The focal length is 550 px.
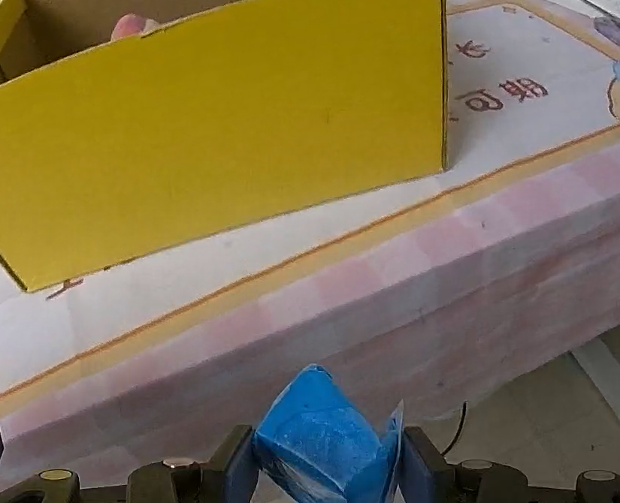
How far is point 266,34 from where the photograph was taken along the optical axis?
222mm

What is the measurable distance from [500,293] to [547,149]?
0.09 meters

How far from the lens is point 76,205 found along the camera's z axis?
0.26 metres

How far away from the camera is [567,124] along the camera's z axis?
12.69 inches

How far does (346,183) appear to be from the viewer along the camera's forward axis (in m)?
0.29

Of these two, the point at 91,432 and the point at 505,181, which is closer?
the point at 91,432

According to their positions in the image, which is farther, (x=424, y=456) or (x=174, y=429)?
(x=174, y=429)

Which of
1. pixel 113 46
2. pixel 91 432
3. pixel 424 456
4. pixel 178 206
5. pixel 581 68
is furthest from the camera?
pixel 581 68

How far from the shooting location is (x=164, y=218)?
279mm

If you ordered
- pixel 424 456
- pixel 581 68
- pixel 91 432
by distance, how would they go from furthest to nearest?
pixel 581 68
pixel 91 432
pixel 424 456

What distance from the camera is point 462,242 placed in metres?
0.27

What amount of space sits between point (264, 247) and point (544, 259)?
0.496 ft

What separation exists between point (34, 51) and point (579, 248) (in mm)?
400

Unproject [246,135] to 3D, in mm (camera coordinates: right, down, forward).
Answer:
(-29, -54, 256)

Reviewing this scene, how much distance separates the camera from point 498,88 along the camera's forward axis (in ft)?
1.17

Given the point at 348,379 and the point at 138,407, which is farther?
the point at 348,379

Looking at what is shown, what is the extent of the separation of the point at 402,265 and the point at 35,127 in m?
0.18

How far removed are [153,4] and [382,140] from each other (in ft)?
0.78

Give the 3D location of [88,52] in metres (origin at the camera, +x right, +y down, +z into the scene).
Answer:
(-0.089, -0.082, 0.206)

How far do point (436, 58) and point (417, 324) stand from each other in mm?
133

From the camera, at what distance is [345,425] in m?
0.13

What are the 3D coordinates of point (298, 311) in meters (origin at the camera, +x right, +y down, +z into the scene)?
(-0.005, 0.027, 0.255)

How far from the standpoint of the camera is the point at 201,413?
10.23 inches
